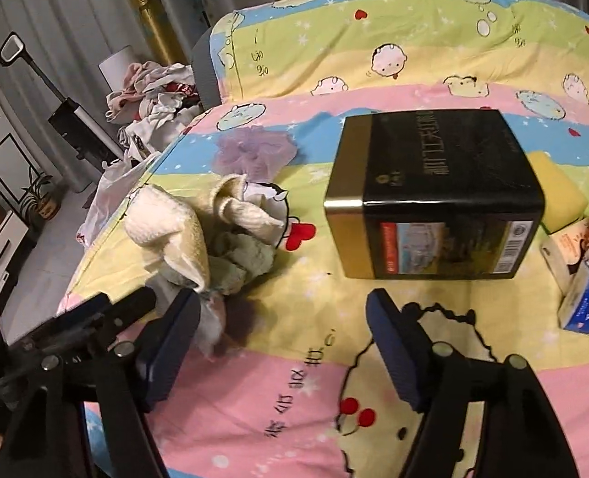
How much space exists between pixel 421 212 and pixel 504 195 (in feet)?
0.183

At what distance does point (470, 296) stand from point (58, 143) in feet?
7.019

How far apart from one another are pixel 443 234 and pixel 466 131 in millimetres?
85

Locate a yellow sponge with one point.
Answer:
(560, 191)

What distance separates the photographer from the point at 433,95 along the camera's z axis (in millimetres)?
380

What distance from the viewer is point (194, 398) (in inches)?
7.79

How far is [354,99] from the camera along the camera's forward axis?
16.77 inches

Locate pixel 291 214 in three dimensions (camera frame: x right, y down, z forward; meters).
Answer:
(-0.003, -0.026, 0.308)

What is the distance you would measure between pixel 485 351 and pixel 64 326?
0.320 m

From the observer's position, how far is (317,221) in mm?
292

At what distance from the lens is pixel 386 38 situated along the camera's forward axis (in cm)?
42.1

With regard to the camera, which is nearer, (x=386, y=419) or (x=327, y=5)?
(x=386, y=419)

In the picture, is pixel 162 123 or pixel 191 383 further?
pixel 162 123

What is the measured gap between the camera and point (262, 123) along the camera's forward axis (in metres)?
0.455

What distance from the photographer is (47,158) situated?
4.676 ft

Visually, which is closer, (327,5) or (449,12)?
(449,12)

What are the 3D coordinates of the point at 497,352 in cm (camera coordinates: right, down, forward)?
(15.0, 8.7, 15.6)

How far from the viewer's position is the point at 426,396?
0.056 metres
